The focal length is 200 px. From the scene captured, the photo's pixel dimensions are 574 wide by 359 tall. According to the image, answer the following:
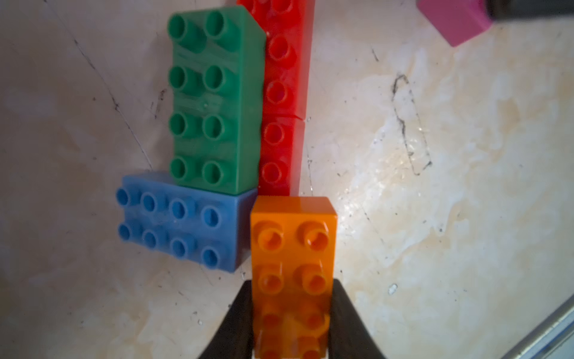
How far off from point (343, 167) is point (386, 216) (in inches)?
1.65

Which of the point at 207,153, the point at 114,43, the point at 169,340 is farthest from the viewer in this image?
the point at 169,340

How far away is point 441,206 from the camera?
0.129 m

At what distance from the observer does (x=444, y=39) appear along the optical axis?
0.113 m

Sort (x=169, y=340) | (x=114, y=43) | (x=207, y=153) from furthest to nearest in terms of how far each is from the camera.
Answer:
(x=169, y=340) > (x=114, y=43) > (x=207, y=153)

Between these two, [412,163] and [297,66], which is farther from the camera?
[412,163]

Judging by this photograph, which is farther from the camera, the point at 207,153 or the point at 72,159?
the point at 72,159

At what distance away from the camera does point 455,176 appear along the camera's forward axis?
0.416 feet

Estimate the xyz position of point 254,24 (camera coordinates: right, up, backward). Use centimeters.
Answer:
(-1.4, 5.6, -7.8)

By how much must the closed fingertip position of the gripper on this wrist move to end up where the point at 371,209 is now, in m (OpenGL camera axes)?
(0.051, 0.031, -0.031)

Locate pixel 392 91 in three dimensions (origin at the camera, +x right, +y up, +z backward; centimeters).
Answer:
(5.9, 4.6, -11.6)

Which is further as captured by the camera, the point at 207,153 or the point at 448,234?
the point at 448,234

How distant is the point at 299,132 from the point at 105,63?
0.106m

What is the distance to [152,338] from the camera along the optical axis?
0.132 meters

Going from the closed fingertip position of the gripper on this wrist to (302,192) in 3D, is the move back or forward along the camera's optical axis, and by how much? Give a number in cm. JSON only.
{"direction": "forward", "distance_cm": 2.7}

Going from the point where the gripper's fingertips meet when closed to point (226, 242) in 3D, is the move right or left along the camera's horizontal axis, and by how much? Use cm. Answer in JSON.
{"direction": "left", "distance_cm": 2.6}

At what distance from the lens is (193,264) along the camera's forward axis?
4.94 inches

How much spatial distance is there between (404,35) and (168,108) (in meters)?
0.135

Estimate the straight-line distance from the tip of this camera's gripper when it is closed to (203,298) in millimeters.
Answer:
69

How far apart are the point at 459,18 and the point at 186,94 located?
133 millimetres

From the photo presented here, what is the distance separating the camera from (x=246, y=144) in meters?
0.083

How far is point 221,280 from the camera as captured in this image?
0.421 feet

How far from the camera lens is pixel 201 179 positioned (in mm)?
83

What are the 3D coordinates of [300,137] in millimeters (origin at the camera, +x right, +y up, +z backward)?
(6, 20, -108)

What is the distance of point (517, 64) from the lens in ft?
0.386

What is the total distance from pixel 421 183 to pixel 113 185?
183 mm

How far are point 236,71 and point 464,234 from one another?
0.165m
